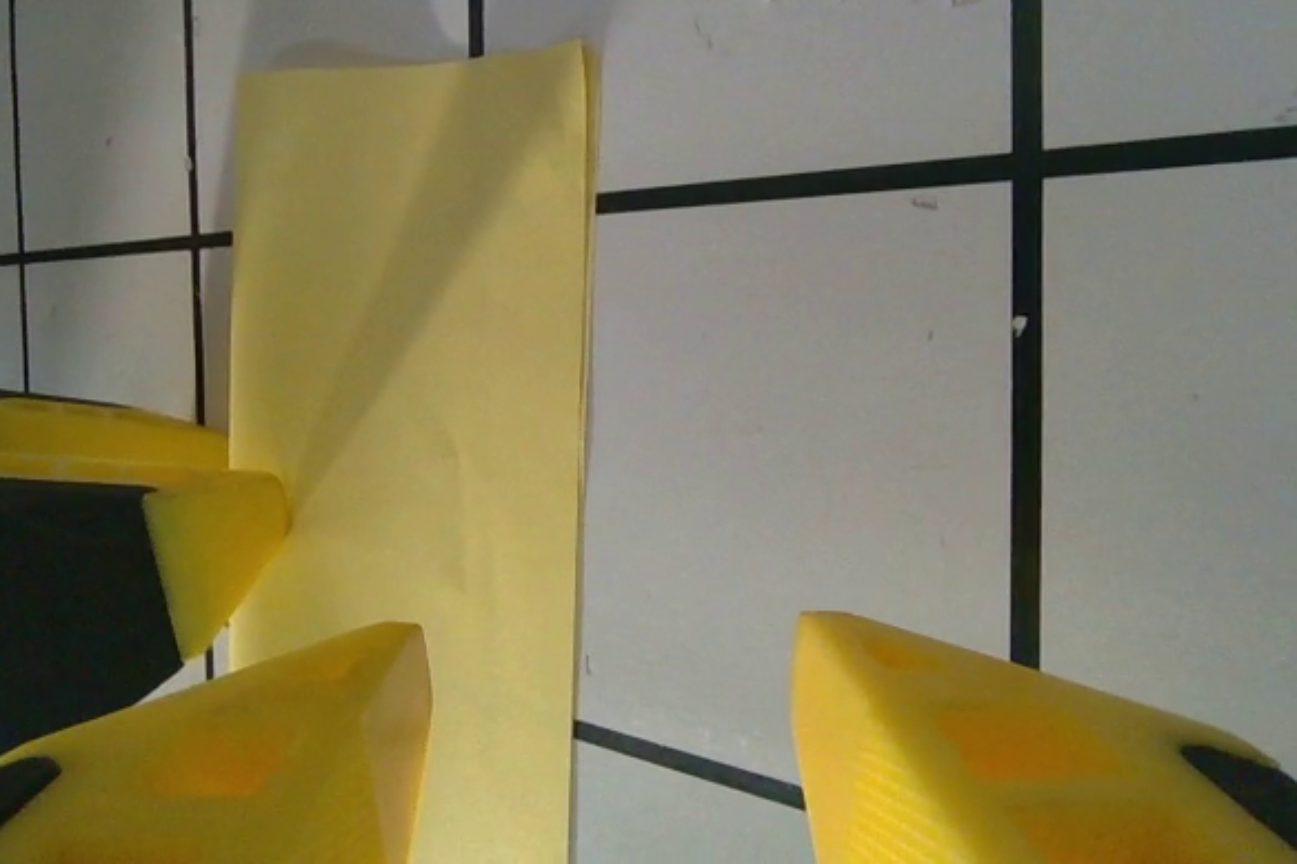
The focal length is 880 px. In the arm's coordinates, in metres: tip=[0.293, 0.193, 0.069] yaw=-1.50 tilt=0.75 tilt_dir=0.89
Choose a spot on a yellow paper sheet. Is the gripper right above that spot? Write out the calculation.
Yellow paper sheet: pixel (411, 303)
Going straight down, the gripper lands at: (808, 555)
Offset right in the image ≈ -0.086 m
Offset up in the image ≈ 0.045 m
Image right, in the arm's axes = (cos(yaw), sin(yaw)) = (cos(-1.50), sin(-1.50)) = (0.071, -0.997)
Image up, in the arm's axes = (-sin(yaw), cos(yaw)) = (0.997, 0.071)
Move = offset right × image right + offset up × image up = -0.086 × (0.071, -0.997) + 0.045 × (0.997, 0.071) = (0.039, 0.089) m
New position = tip + move = (0.293, 0.193) + (0.039, 0.089) = (0.332, 0.282) m
Length of the move = √(0.039² + 0.089²) = 0.097 m
Lined up (within 0.02 m)? 0.097 ≥ 0.02, so no
